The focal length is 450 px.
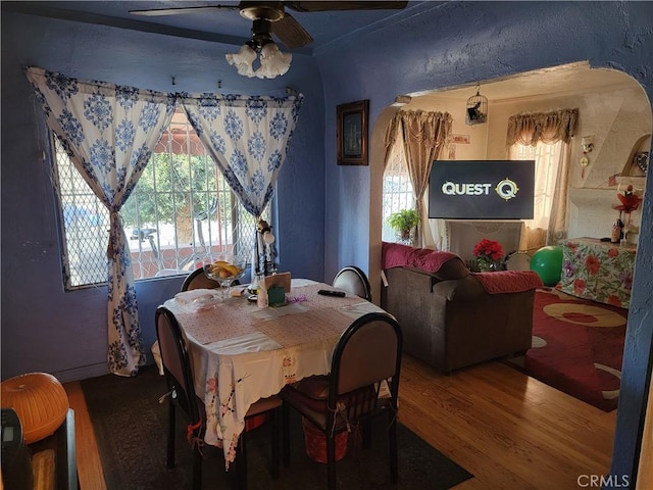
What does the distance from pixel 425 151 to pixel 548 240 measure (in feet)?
6.86

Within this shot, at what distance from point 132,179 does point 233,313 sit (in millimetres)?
1495

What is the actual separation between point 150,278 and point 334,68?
7.44ft

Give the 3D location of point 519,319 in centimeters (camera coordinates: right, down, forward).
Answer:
(150, 58, 350)

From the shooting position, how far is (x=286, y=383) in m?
2.04

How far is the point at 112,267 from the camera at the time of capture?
323 centimetres

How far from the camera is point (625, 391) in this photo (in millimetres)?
1997

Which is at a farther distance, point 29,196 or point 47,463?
point 29,196

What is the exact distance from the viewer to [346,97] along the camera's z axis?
12.4 ft

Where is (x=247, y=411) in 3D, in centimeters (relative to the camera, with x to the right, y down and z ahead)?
(-36, 77, 207)

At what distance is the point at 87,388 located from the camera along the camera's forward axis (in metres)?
3.16

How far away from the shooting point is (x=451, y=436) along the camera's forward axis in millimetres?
2604

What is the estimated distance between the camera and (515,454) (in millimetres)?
2439

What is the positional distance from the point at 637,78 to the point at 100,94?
310 centimetres

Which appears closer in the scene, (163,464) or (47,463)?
(47,463)

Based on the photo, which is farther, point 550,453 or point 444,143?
point 444,143

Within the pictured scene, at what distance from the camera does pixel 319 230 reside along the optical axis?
4277 millimetres

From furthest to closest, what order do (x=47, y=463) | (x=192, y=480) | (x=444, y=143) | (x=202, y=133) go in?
(x=444, y=143) → (x=202, y=133) → (x=192, y=480) → (x=47, y=463)

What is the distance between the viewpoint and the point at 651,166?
1.82 metres

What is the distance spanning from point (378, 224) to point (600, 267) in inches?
115

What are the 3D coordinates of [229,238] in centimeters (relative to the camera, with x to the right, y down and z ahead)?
(-85, -6, 392)

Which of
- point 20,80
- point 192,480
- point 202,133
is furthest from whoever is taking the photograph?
point 202,133

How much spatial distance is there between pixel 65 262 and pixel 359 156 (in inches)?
92.3
